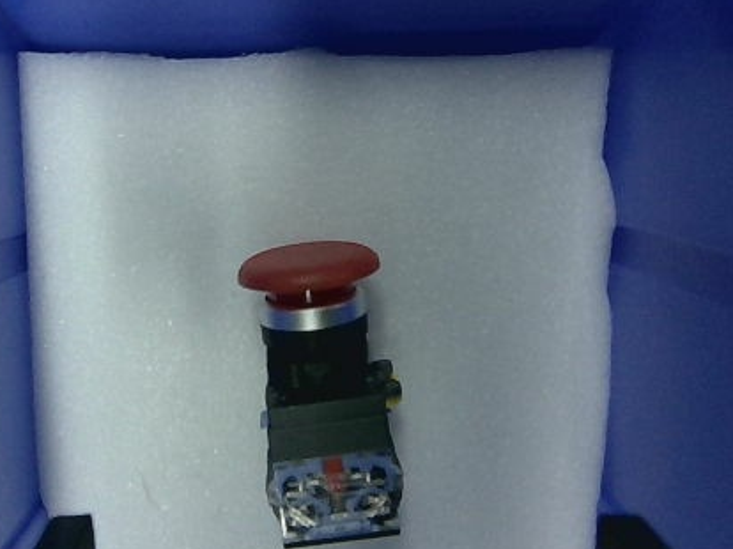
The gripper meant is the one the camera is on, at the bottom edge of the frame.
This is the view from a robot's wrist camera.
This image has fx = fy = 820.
<question>What distance is the red button near column 317, row 273 from the robot's fingertips? In centimetres, please.</question>
<answer>6.9 centimeters.</answer>
